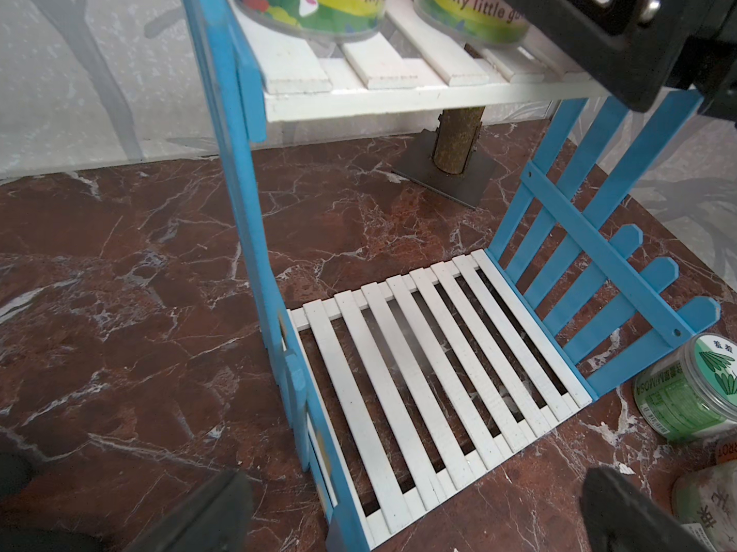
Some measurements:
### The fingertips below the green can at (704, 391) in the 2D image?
Yes

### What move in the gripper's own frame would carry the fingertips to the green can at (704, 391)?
10.7 in right, 5.5 in down, 7.4 in forward

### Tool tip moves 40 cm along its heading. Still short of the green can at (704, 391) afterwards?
No

